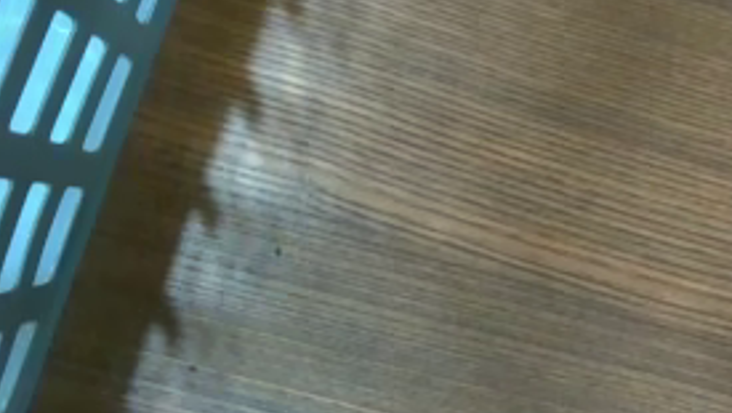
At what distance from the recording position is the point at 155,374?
0.283 metres

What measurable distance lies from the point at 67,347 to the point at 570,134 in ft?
0.568

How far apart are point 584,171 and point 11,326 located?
173 millimetres

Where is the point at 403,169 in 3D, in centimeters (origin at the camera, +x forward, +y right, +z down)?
(27.8, 1.3, -1.2)

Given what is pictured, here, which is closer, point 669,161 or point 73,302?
point 669,161

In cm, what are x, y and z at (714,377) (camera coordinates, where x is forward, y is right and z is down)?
(26.0, 11.0, 5.4)

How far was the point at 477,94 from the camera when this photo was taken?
0.906ft

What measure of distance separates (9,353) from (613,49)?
7.94 inches

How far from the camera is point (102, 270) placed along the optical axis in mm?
288

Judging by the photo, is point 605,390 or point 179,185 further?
point 179,185

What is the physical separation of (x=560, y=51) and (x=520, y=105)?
2.2 centimetres

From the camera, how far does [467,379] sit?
0.270m

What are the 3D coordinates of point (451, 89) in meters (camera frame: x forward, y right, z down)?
(0.278, 0.028, -0.038)

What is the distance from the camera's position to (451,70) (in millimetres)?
278

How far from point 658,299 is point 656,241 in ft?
0.061

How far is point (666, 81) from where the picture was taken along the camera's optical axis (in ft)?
0.882

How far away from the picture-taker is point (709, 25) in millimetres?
268

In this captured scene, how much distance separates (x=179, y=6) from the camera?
0.290 meters

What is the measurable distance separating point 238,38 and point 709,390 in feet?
0.617

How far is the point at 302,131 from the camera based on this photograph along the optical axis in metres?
0.283
